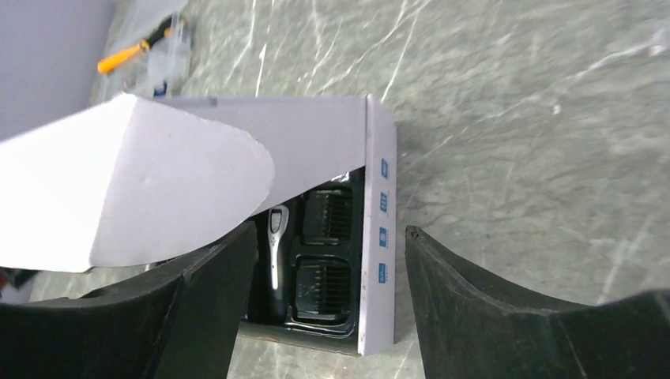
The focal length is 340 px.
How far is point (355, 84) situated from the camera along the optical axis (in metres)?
0.379

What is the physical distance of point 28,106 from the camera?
0.666m

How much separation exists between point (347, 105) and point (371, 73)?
0.428 feet

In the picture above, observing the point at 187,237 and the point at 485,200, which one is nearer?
the point at 187,237

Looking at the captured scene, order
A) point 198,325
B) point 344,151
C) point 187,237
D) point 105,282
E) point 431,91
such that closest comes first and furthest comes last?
point 198,325 < point 187,237 < point 344,151 < point 431,91 < point 105,282

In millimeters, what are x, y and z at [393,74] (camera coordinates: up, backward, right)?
(118, -358, 55)

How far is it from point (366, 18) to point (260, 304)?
0.330 meters

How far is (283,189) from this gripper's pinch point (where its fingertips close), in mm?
63

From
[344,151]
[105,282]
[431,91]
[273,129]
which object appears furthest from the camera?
[105,282]

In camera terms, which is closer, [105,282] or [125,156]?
[125,156]

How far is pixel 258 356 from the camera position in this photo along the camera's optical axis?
35.4cm

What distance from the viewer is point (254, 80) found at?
469 millimetres

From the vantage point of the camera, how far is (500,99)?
0.972 feet

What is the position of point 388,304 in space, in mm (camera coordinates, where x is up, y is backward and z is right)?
(-97, -284, 39)

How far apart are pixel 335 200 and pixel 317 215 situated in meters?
0.021

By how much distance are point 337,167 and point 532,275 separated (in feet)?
0.541

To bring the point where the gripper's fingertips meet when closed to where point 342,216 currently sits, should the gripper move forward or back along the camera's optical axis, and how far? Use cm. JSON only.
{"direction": "forward", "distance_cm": 13.8}

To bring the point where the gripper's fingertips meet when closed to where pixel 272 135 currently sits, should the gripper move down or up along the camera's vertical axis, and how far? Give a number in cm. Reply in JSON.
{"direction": "up", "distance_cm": 4.9}

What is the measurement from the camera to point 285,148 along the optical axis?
0.208 m

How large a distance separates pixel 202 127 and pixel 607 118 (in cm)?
28.2

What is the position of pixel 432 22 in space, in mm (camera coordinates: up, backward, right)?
(170, -350, 94)

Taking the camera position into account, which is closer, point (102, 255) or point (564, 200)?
point (102, 255)

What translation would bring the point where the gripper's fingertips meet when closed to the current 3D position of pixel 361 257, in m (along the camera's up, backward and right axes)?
(-0.036, -0.119, 0.022)

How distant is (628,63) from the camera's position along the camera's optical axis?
25.6 cm

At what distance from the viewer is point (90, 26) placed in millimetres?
766

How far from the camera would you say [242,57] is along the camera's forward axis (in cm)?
49.4

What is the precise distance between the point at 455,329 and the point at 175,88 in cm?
58.9
